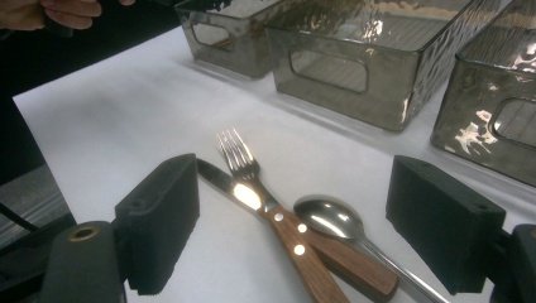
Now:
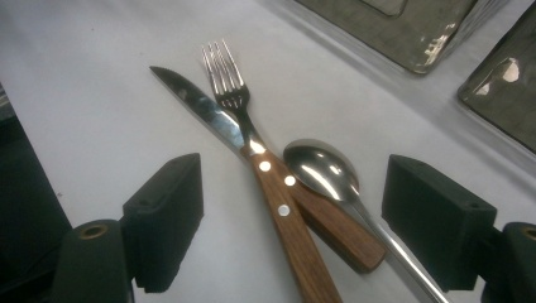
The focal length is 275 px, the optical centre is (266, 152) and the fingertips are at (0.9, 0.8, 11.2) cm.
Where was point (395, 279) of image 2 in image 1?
out of view
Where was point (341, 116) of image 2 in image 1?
[339, 173]
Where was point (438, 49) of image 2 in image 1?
[404, 110]
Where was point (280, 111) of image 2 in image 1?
[286, 176]
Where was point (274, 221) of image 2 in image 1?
[293, 260]
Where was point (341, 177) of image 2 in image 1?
[347, 220]
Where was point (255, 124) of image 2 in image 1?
[268, 188]
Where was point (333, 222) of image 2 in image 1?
[345, 258]
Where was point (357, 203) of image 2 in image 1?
[363, 239]
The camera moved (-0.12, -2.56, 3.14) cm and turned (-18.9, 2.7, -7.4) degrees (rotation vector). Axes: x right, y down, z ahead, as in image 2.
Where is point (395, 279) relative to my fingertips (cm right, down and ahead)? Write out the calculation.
Same point in image 1: out of view, so can't triangulate
Depth ≈ 14.1 cm
Right of the camera = (x - centre x) · depth / focal length = (395 - 266) · 14.1 / 275 = 6.6 cm
Down from the camera = (y - centre y) · depth / focal length = (279 - 152) · 14.1 / 275 = 6.5 cm
From the fingertips = (right, down, depth) - fingertips = (6.6, 6.5, 14.1) - (0.9, 0.8, 11.2) = (5.7, 5.7, 2.9) cm
Is that point where the fingertips would close? no
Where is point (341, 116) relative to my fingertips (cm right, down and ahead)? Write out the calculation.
Same point in image 1: (339, 173)
Lens distortion: small
Corrected for the turn = (339, 173) rotated by (18.9, -2.7, 7.4) degrees = (329, 90)
Shift in y = 90 - 116 = -26 px
Pixels from centre = 90 - 152 = -62 px
Depth = (focal length · move down - pixels from centre · move ahead) / shift = (275 · (-2.56) - (-62) · 3.14) / (-26) = (-704 - (-194.68)) / (-26) = -509.32 / (-26) = 19.6 cm
Right of the camera = (x - centre x) · depth / focal length = (341 - 266) · 19.6 / 275 = 5.3 cm
Down from the camera = (y - centre y) · depth / focal length = (116 - 152) · 19.6 / 275 = -2.6 cm
From the fingertips = (right, down, depth) - fingertips = (5.3, -2.6, 19.6) - (0.9, 0.8, 11.2) = (4.4, -3.4, 8.4) cm
Is that point where the fingertips would close? no
